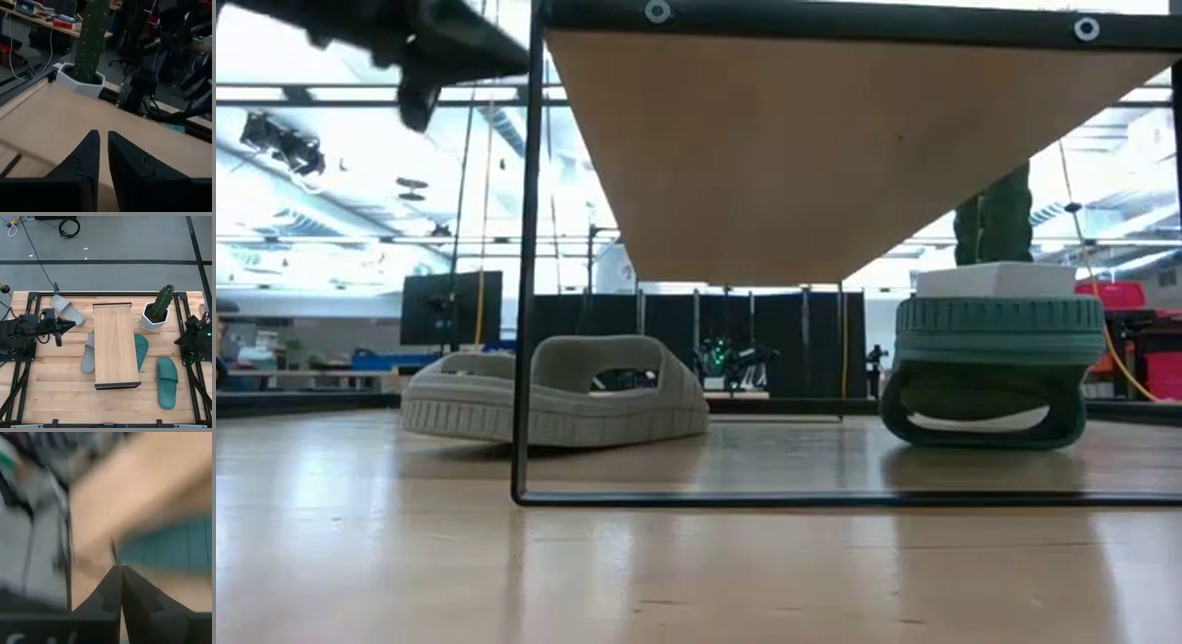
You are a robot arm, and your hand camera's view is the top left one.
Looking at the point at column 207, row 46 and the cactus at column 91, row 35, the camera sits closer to the cactus at column 91, row 35.
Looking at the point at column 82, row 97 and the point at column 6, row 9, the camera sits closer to the point at column 82, row 97.
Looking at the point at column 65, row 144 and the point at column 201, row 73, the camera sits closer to the point at column 65, row 144.
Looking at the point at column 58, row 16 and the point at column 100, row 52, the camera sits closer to the point at column 100, row 52.
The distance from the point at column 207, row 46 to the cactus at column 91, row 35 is 2.35 m.
